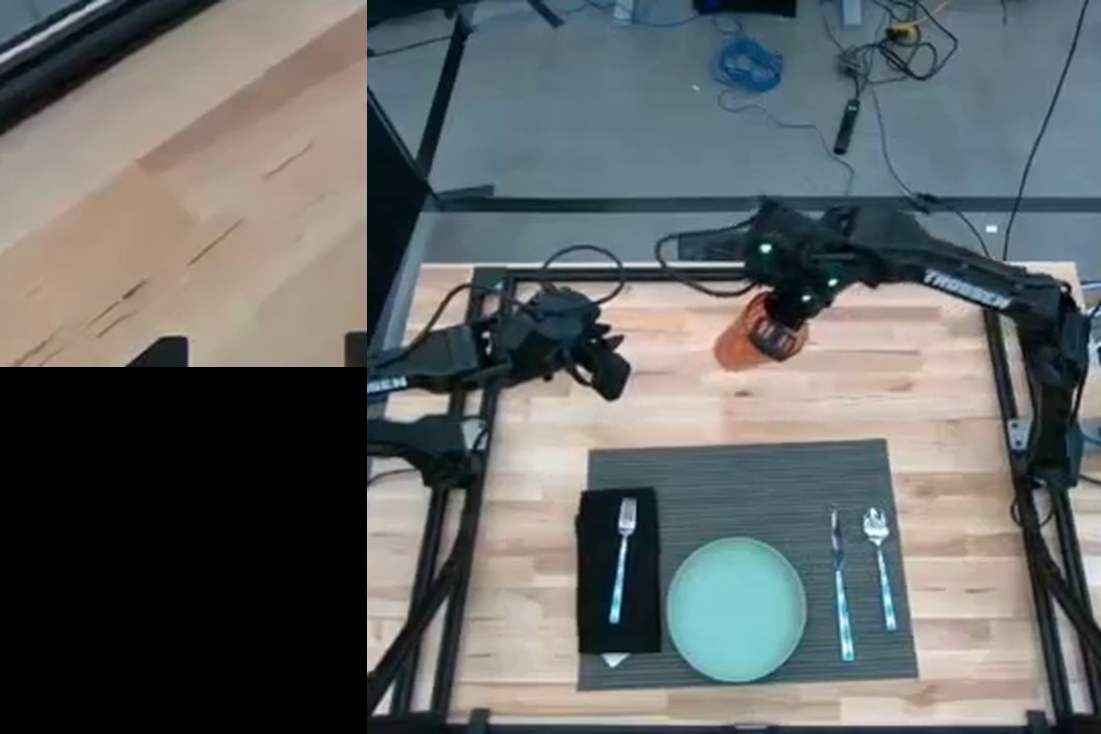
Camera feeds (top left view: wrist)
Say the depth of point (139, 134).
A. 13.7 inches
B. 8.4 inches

A.

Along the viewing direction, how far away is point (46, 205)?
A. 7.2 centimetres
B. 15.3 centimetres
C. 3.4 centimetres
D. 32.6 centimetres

D.

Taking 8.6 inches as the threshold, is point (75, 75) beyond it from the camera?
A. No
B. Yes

B.

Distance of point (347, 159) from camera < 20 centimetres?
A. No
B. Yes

A.

